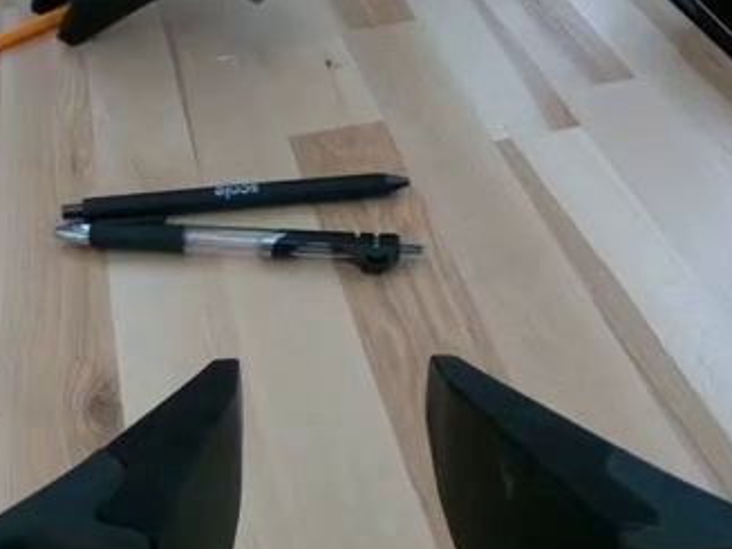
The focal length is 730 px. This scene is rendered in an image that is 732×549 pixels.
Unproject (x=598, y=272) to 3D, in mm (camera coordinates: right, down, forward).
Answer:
(90, -1, 297)

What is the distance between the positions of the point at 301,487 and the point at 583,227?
161 millimetres

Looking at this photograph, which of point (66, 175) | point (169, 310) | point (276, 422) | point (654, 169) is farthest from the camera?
point (654, 169)

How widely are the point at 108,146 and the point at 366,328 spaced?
150mm

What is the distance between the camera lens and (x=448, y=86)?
1.193ft

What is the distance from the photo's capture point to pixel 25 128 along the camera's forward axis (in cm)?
32.5

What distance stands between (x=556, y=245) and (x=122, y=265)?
17.5 cm

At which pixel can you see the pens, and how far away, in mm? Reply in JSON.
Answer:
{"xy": [233, 243], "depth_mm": 285}

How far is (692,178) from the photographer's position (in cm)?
33.5

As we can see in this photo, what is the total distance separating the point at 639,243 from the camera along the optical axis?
308 millimetres

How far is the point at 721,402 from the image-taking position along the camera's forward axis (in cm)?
26.6

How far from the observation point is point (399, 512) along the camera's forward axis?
230 mm

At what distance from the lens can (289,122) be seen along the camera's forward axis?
1.113 feet

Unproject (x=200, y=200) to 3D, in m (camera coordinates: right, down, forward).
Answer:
(-0.069, -0.031, 0.295)

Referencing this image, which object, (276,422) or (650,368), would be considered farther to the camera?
(650,368)

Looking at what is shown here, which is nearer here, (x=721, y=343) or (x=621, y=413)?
(x=621, y=413)

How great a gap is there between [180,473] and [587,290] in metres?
0.246

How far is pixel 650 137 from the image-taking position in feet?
1.149
